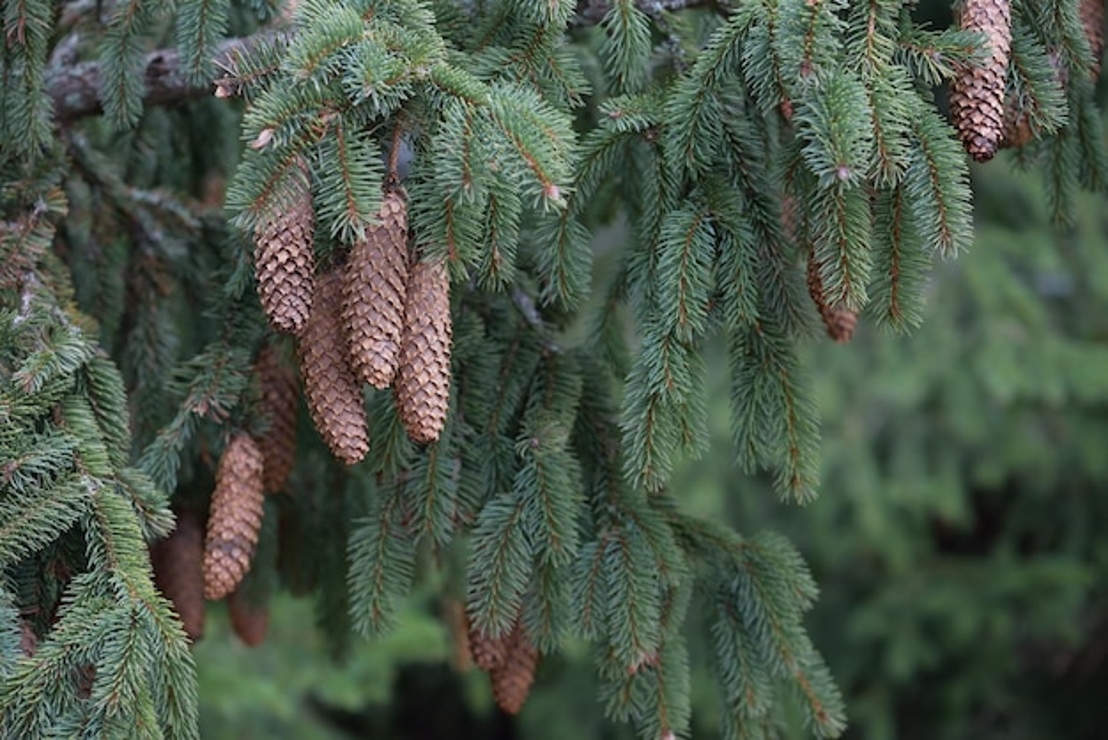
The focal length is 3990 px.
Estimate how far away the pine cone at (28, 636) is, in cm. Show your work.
Endpoints: (26, 622), (28, 656)
Actual size ≈ 1.9 cm
Size in pixels = sqrt((28 - 26)^2 + (656 - 622)^2) = 34 px
Distance = focal length * actual size / size in pixels = 3990 * 1.9 / 34 = 223.0 cm
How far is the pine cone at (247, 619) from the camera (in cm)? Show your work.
Endpoints: (244, 593), (244, 644)
Actual size ≈ 3.4 cm
Size in pixels = 644 - 593 = 51 px
Distance = focal length * actual size / size in pixels = 3990 * 3.4 / 51 = 266.0 cm
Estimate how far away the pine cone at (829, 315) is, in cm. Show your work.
Endpoints: (806, 264), (855, 329)
Actual size ≈ 4.9 cm
Size in pixels = sqrt((855 - 806)^2 + (329 - 264)^2) = 81 px
Distance = focal length * actual size / size in pixels = 3990 * 4.9 / 81 = 241.4 cm
